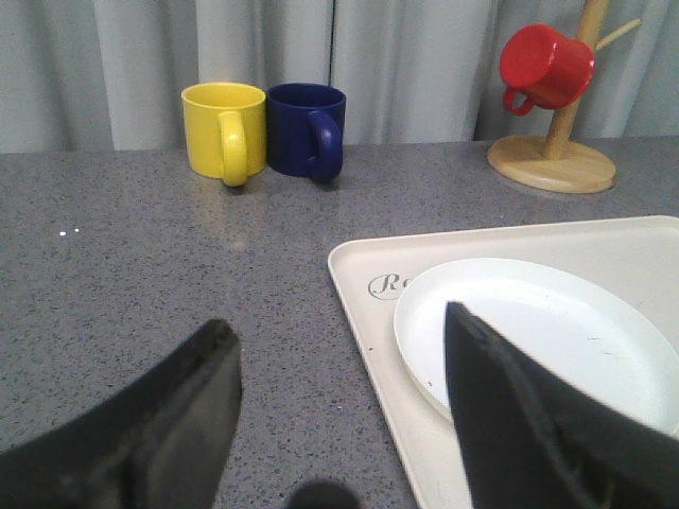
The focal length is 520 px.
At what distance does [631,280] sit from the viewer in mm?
443

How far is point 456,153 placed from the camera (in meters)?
0.668

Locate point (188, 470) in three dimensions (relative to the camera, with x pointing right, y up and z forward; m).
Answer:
(-0.025, -0.040, 0.088)

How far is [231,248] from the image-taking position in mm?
452

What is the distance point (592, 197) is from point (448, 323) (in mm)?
524

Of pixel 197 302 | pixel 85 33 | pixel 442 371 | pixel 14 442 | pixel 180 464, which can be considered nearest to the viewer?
pixel 180 464

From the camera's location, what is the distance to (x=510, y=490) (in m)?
0.089

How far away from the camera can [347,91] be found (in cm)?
63.3

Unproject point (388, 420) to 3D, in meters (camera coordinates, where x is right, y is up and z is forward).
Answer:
(0.027, -0.107, 0.294)

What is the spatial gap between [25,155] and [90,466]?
2.044 ft

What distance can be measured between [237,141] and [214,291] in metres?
0.170

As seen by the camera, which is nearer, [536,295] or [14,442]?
[14,442]

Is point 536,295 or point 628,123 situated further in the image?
point 628,123

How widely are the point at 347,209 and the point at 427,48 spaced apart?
24.4 centimetres

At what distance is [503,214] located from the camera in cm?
53.4

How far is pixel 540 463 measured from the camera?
0.079m

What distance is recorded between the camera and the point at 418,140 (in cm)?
69.3

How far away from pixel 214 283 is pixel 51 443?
0.343 metres

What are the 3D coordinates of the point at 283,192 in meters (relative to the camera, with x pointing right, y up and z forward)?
(-0.060, 0.041, 0.549)

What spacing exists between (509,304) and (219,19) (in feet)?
1.379

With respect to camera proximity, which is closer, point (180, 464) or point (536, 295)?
point (180, 464)

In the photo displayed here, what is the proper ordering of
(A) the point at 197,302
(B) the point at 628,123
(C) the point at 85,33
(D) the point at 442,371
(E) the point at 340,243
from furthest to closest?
(B) the point at 628,123, (C) the point at 85,33, (E) the point at 340,243, (A) the point at 197,302, (D) the point at 442,371

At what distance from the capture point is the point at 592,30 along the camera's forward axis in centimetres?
55.3
